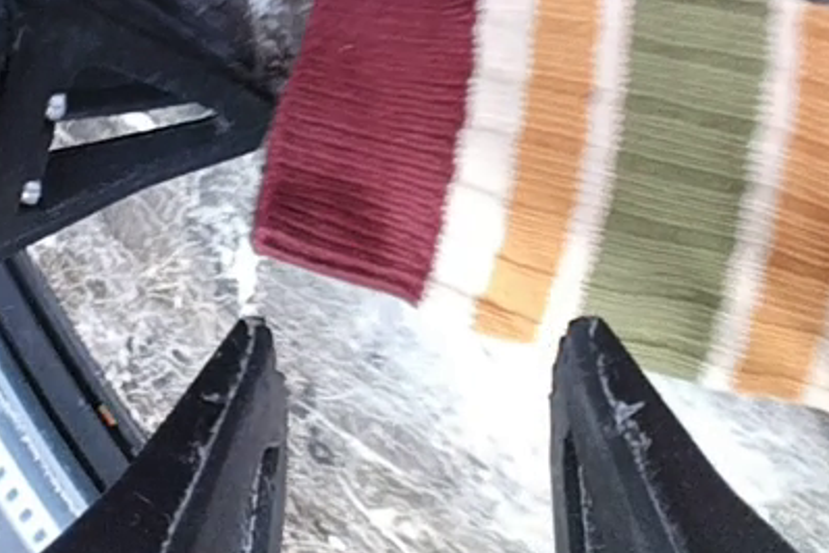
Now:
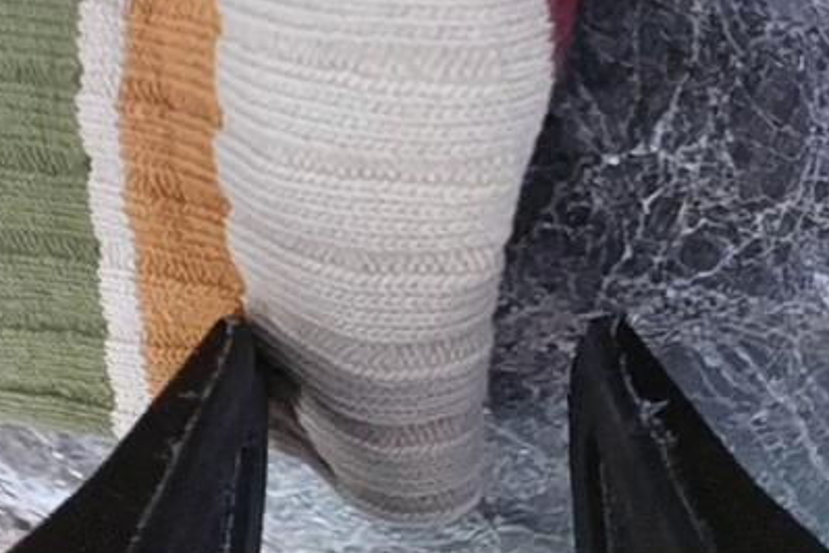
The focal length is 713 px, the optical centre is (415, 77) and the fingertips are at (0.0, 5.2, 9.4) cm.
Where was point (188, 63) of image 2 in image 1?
out of view
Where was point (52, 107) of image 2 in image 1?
[732, 147]
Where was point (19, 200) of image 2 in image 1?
[693, 207]
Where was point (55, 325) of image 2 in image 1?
[689, 296]
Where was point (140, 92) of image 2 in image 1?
[799, 144]
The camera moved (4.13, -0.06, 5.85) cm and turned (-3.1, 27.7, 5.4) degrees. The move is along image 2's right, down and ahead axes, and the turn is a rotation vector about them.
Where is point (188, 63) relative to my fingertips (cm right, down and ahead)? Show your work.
In image 1: out of view, so can't triangulate
Depth: about 9.0 cm
Right of the camera = (x - centre x) * depth / focal length = (188 - 415) * 9.0 / 713 = -2.9 cm
Down from the camera = (y - centre y) * depth / focal length = (63 - 77) * 9.0 / 713 = -0.2 cm
From the fingertips = (right, down, depth) - fingertips = (-2.9, -0.2, 9.0) - (0.0, 5.2, 9.4) = (-2.9, -5.4, -0.4) cm
Is that point where the fingertips would close? no
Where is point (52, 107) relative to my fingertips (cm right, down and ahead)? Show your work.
In image 1: (732, 147)
Lens distortion: too large to triangulate
Depth: about 9.0 cm
Right of the camera: about -5.0 cm
Down from the camera: about 0.4 cm
From the fingertips = (right, down, depth) - fingertips = (-5.0, 0.4, 9.0) - (0.0, 5.2, 9.4) = (-5.0, -4.8, -0.4) cm
Is that point where the fingertips would close? no
